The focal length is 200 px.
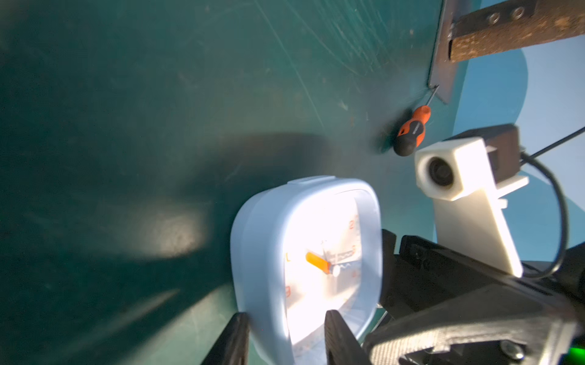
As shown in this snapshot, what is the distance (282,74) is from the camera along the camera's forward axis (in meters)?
0.11

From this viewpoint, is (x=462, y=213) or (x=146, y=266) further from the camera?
(x=462, y=213)

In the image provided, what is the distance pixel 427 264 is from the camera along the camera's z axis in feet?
0.50

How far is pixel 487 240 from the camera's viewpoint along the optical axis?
119 millimetres

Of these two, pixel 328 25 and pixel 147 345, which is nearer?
pixel 147 345

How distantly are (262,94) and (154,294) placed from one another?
0.326ft

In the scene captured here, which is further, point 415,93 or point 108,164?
point 415,93

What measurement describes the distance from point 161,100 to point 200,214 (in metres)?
0.05

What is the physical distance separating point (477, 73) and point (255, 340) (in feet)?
2.00

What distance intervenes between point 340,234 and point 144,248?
0.373 ft

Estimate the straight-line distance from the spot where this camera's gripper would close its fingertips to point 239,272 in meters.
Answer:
0.03

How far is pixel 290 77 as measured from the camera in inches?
4.49

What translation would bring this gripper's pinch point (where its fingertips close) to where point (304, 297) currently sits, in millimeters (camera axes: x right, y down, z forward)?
(10, 10, 36)

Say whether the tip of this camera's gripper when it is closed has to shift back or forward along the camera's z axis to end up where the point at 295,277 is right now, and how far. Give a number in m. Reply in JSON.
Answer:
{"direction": "forward", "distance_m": 0.032}

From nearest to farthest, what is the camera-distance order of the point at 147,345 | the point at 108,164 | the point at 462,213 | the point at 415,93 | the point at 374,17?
the point at 108,164 → the point at 147,345 → the point at 462,213 → the point at 374,17 → the point at 415,93

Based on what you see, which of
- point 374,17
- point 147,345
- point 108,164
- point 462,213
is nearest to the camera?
point 108,164

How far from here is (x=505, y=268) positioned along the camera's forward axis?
0.12 m

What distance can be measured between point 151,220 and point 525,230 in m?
0.67

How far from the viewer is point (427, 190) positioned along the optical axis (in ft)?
0.43

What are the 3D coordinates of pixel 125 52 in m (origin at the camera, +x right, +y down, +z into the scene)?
(-0.053, -0.044, 0.066)

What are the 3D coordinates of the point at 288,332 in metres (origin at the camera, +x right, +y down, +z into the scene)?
(0.000, 0.053, 0.085)

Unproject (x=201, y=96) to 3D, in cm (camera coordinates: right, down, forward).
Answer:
(-3.6, -3.9, 8.4)

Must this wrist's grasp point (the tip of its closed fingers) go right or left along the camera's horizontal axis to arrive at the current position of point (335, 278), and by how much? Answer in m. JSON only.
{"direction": "right", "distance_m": 0.034}

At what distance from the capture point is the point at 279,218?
0.08m

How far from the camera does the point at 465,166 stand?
4.22 inches

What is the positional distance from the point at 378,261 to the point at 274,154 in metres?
0.11

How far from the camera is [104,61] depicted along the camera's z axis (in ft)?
0.21
